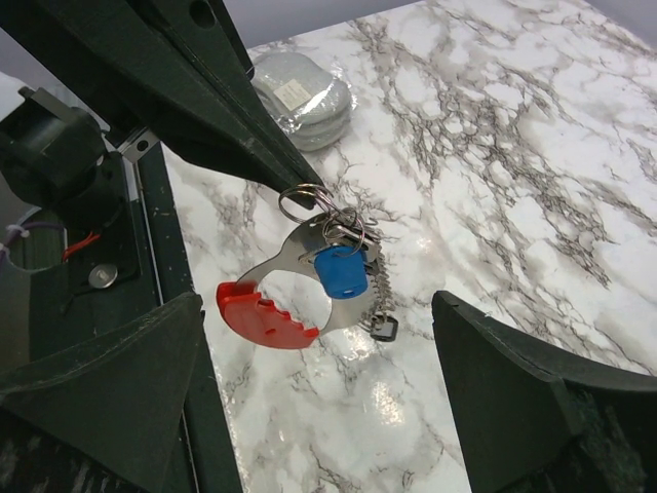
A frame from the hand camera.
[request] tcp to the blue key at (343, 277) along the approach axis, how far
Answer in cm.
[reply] ~2.6 cm
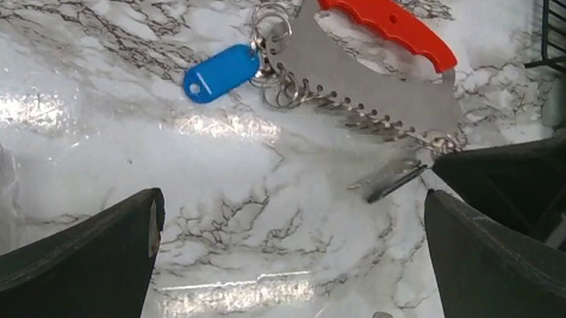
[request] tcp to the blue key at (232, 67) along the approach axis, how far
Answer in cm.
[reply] ~12.5 cm
